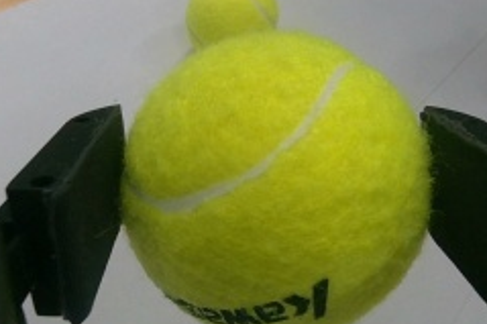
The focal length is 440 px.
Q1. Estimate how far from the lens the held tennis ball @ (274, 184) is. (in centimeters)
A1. About 8.1 cm.

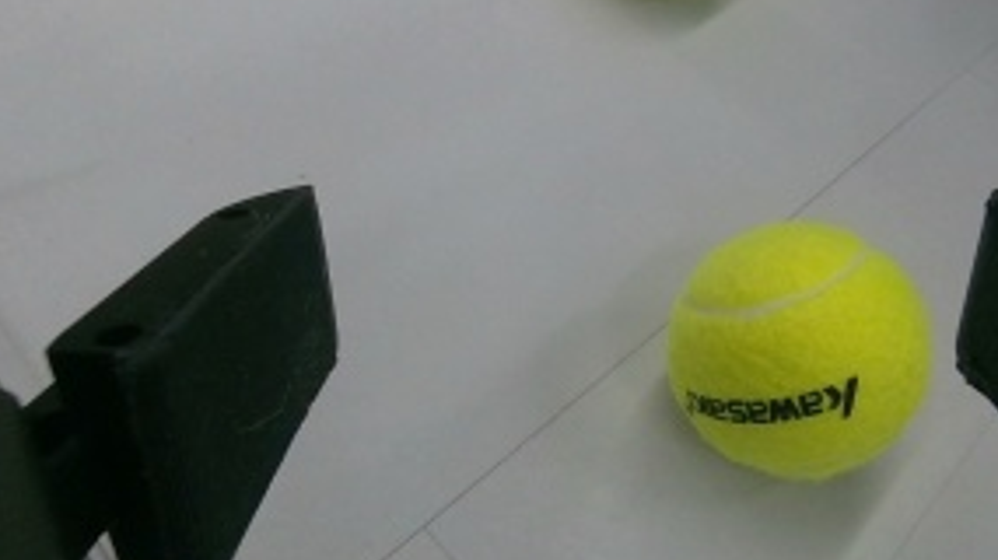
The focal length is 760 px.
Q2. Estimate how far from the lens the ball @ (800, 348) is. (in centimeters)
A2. About 17.1 cm.

